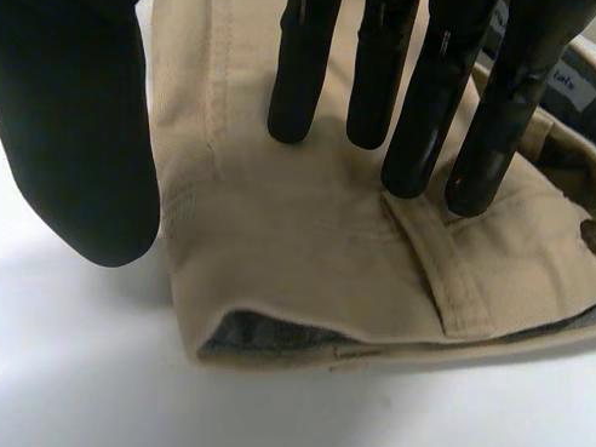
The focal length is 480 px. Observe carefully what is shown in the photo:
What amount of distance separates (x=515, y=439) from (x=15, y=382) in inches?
4.84

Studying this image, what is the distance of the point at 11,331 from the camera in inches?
4.40

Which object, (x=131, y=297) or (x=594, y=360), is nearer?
(x=131, y=297)

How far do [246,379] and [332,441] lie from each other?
25 mm

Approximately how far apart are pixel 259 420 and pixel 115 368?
0.036 meters

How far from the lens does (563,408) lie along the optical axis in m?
0.133

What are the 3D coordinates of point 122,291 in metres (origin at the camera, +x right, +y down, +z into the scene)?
(-0.045, 0.018, 0.124)

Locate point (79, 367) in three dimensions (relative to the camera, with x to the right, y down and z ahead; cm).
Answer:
(-5.0, 3.3, 10.9)

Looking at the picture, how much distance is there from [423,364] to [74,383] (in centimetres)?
8.8

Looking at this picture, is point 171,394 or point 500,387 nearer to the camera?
point 171,394

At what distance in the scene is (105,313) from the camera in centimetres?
12.0

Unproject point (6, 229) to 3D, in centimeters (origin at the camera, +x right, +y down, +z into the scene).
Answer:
(-7.9, 0.2, 13.0)

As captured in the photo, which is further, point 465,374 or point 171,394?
point 465,374

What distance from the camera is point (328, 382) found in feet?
0.395

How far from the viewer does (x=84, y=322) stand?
0.117m

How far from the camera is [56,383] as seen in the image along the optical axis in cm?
10.6

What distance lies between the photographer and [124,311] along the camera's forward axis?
12.1 cm

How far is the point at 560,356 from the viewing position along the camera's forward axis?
0.475ft

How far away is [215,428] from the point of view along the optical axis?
4.22 inches

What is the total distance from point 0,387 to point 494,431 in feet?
0.393

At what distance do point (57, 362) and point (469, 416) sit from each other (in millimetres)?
103
